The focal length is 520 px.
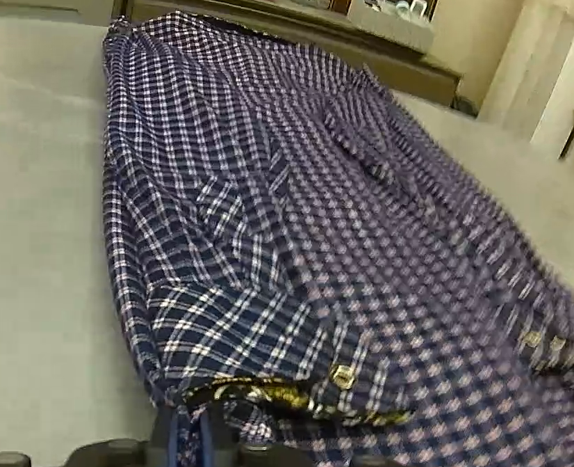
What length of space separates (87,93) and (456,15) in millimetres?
1903

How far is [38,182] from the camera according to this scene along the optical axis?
27.0 cm

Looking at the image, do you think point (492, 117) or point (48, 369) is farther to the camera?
point (492, 117)

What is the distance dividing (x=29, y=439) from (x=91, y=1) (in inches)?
58.54

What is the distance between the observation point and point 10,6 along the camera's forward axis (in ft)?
4.19

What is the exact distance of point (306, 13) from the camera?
150.4 centimetres

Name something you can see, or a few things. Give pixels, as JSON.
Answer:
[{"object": "blue-and-white checked shirt", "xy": [309, 221]}]

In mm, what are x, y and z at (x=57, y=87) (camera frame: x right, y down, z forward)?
(-189, -130, 399)

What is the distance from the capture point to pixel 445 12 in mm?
1891

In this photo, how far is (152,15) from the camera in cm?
139.7

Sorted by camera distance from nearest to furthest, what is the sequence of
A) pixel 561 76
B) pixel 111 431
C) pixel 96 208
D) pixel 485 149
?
1. pixel 111 431
2. pixel 96 208
3. pixel 485 149
4. pixel 561 76

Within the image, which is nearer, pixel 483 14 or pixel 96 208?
pixel 96 208

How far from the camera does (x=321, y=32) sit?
1537 millimetres

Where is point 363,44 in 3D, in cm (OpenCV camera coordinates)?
(26.5, -61.0, 159.7)

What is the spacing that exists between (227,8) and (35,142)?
50.36 inches

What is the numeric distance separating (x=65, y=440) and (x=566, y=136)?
2109 mm

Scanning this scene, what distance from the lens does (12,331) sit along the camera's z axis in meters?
0.18

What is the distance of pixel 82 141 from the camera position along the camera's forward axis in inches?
12.90
